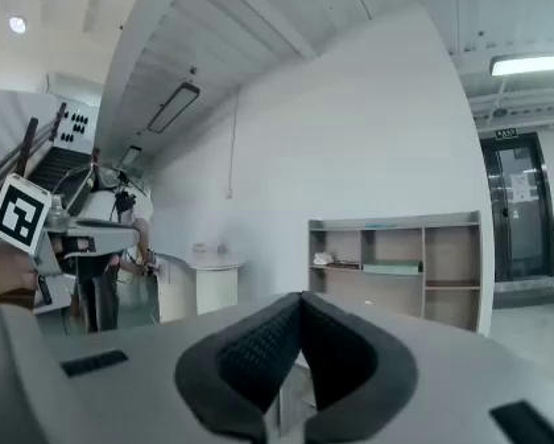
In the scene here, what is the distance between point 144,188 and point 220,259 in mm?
4005

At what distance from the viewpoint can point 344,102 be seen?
3.725 feet

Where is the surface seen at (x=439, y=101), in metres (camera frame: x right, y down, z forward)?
(0.882, -0.645, 0.748)

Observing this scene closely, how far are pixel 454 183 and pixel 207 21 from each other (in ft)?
6.852

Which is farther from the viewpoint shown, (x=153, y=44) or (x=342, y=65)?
(x=153, y=44)

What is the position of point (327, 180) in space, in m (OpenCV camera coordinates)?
(0.323, -0.264, 1.219)

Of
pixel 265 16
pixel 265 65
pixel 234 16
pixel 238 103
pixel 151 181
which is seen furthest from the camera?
pixel 151 181

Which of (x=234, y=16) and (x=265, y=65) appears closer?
(x=234, y=16)

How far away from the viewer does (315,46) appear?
4.295 ft

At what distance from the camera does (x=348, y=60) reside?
1.108m

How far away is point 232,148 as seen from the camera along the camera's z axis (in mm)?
1934

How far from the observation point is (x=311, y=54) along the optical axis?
4.165 feet

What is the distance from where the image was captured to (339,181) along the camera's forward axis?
3.820 ft

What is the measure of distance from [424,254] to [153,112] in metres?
3.417

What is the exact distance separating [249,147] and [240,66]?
891mm

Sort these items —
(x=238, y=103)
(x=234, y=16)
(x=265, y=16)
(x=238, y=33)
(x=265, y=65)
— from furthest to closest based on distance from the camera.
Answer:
(x=238, y=103) → (x=265, y=65) → (x=238, y=33) → (x=234, y=16) → (x=265, y=16)

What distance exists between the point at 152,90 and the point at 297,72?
1.815 meters

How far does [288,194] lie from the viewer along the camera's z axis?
1429mm

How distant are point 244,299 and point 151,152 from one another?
3873mm

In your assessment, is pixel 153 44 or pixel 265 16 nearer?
pixel 265 16

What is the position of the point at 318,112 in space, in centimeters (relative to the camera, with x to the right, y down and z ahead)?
(28.8, -78.2, 127.5)

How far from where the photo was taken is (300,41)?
3.725 ft

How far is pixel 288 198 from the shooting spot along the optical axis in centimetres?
142.9
